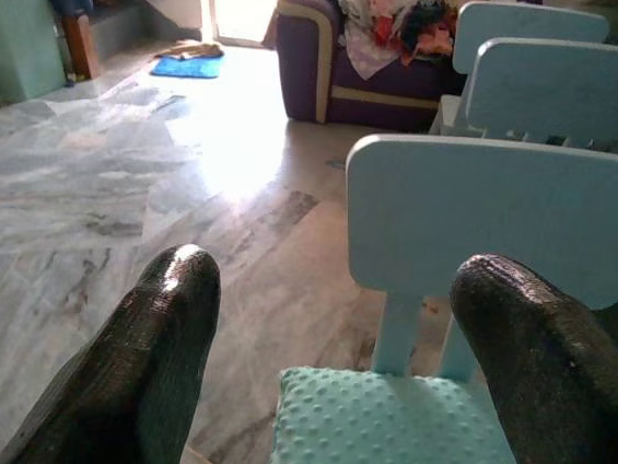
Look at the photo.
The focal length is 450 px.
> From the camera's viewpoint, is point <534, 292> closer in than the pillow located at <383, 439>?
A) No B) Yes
B)
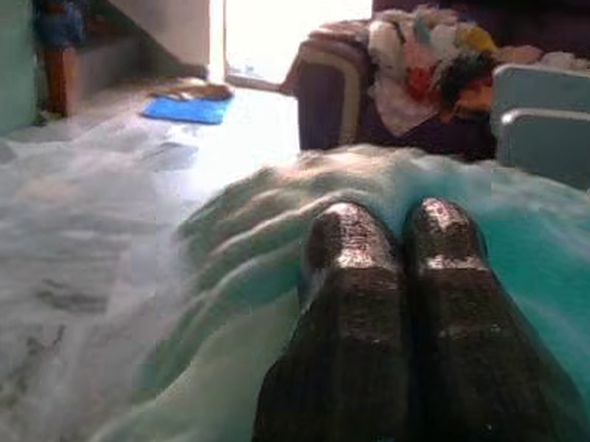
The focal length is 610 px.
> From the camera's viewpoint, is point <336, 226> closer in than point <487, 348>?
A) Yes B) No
B)
